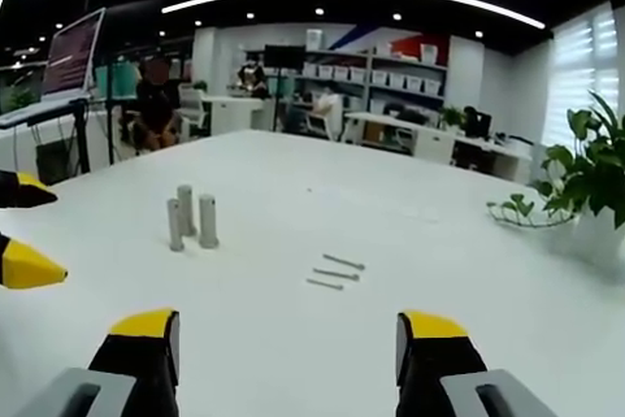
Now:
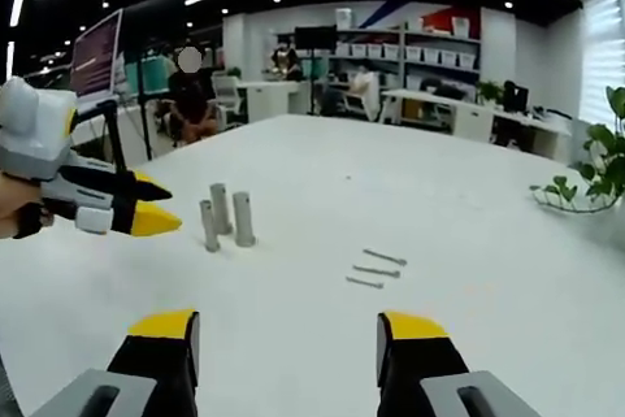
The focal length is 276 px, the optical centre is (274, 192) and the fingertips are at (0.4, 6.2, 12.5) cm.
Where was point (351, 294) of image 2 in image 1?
[313, 296]
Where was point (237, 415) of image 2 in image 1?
[214, 413]
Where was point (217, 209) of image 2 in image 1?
[183, 210]
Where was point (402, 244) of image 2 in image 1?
[361, 251]
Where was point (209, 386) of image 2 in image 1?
[183, 382]
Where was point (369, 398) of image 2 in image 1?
[345, 396]
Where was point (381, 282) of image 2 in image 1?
[341, 284]
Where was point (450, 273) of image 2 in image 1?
[408, 278]
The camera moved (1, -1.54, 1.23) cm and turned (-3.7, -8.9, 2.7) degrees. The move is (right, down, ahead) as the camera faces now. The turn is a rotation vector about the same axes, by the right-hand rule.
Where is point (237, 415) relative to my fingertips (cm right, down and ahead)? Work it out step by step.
Match in image 1: (214, 413)
Lens distortion: too large to triangulate
Estimated depth: about 14.2 cm
Right of the camera: about -2.6 cm
Down from the camera: about 15.3 cm
From the fingertips = (right, down, depth) - fingertips = (-2.6, 15.3, 14.2) - (0.4, 6.2, 12.5) = (-3.0, 9.1, 1.7) cm
Would the fingertips close on that exact spot? no
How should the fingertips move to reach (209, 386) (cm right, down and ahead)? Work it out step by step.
Match in image 1: (183, 382)
Lens distortion: too large to triangulate
Estimated depth: about 16.3 cm
Right of the camera: about -4.8 cm
Down from the camera: about 14.4 cm
From the fingertips = (right, down, depth) - fingertips = (-4.8, 14.4, 16.3) - (0.4, 6.2, 12.5) = (-5.2, 8.2, 3.8) cm
Would the fingertips close on that exact spot? no
